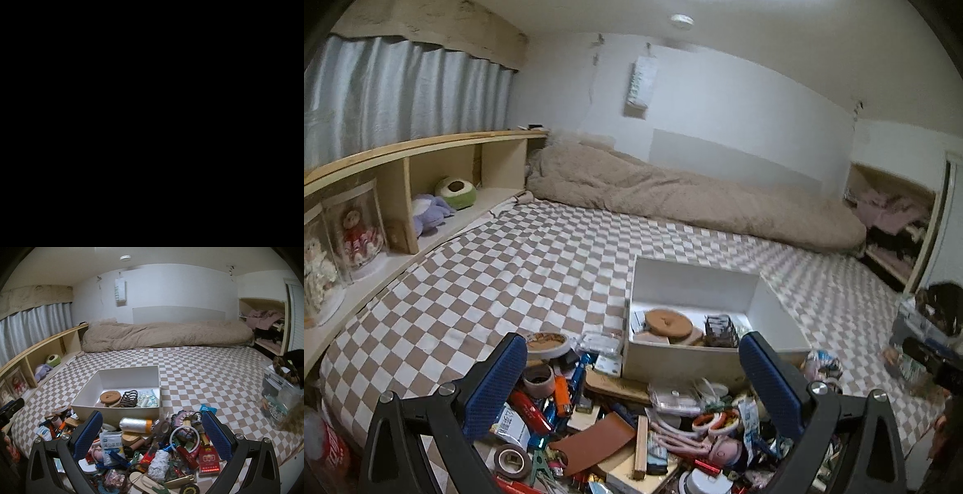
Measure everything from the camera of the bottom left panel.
[INFO] nearer of the red cigarette pack at pixel (209, 461) and the cork coaster at pixel (110, 396): The red cigarette pack
[INFO] the open white box at pixel (118, 410) camera range: 0.318 m
[INFO] depth at the spot at (152, 354): 0.943 m
[INFO] viewer distance to the spot at (140, 302): 1.182 m
[INFO] the spot at (119, 321) distance to camera: 1.287 m
[INFO] distant one of the spot at (131, 339), the spot at (195, 379): The spot at (131, 339)
[INFO] distance the red cigarette pack at pixel (209, 461) to the open white box at pixel (118, 410): 0.287 m
[INFO] camera-to-spot at (217, 291) distance: 1.061 m
